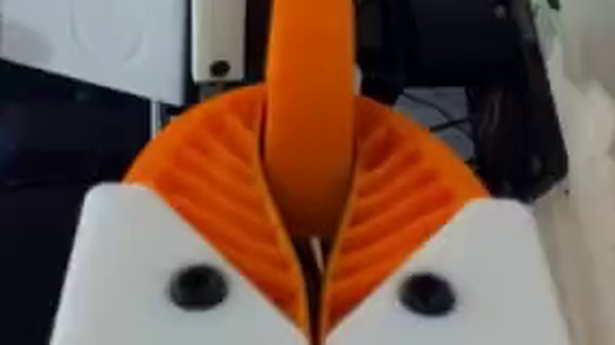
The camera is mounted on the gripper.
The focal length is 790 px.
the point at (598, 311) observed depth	39.8 centimeters
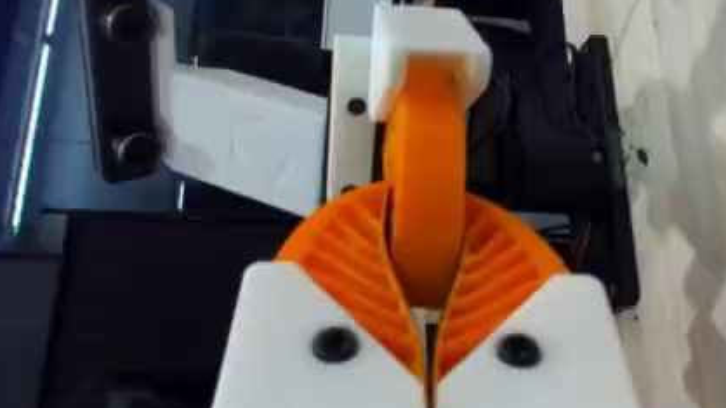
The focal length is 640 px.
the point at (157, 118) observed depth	31.6 centimeters
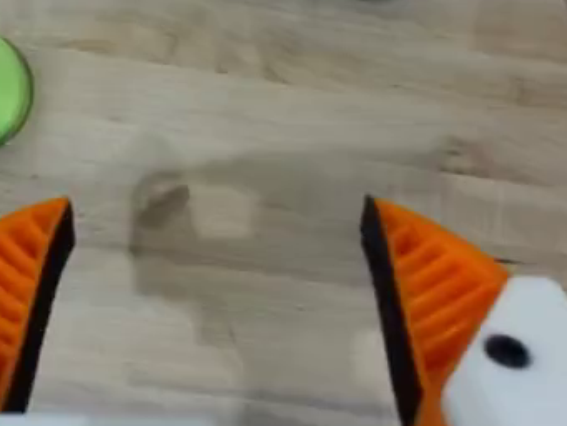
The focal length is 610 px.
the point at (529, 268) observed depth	47.3 centimeters
